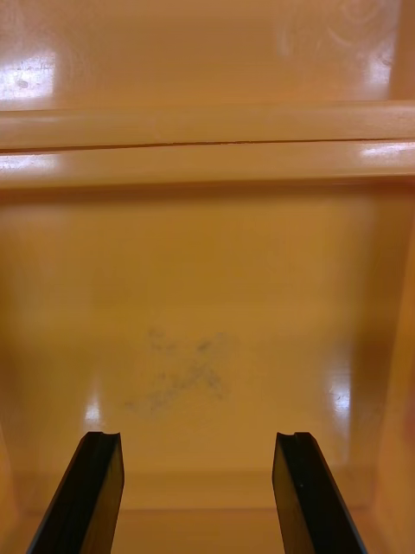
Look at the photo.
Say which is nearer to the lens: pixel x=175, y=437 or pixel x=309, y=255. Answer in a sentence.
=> Between pixel x=175, y=437 and pixel x=309, y=255, the one more in the foreground is pixel x=309, y=255.
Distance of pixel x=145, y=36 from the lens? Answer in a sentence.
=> From where the picture was taken, pixel x=145, y=36 is about 18.9 cm away.
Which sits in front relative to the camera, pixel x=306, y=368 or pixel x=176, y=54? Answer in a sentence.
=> Between pixel x=306, y=368 and pixel x=176, y=54, the lens is nearest to pixel x=176, y=54.
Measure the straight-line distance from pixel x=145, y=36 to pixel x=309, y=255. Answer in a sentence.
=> The Euclidean distance from pixel x=145, y=36 to pixel x=309, y=255 measures 16.3 cm.
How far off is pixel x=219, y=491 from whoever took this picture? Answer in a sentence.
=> The distance between the camera and pixel x=219, y=491 comes out to 28.2 cm.
